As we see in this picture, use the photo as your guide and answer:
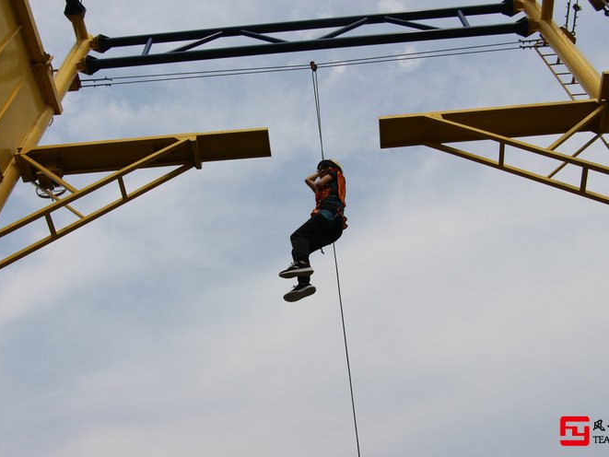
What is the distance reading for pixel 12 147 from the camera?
22.9 feet

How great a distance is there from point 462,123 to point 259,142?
199 cm

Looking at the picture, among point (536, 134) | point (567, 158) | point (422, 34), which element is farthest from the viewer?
point (422, 34)

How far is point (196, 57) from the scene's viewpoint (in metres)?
8.83

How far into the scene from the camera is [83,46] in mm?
8949

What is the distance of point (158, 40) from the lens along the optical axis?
9.30 meters

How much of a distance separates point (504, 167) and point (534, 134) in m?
1.01

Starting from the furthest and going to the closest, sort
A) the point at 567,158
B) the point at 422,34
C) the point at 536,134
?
the point at 422,34 > the point at 536,134 > the point at 567,158

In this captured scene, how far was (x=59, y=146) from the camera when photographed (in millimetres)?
7033

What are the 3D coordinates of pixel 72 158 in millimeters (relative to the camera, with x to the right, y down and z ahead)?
(-2344, -711, 7124)

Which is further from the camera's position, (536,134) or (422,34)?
(422,34)

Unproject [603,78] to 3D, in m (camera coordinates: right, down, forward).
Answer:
(2.87, -1.44, 6.81)

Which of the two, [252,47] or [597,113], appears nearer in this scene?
[597,113]

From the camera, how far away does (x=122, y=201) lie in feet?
21.5

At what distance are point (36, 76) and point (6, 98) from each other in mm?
771

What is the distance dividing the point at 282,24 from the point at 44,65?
10.1 feet

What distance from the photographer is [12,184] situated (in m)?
6.84

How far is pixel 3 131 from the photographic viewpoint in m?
6.76

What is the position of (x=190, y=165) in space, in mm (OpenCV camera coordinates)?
(-1138, -628, 7035)

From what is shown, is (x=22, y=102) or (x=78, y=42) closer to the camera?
(x=22, y=102)

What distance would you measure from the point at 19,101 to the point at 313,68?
335cm

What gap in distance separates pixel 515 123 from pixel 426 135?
3.02 feet

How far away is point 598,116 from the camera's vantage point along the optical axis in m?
7.00
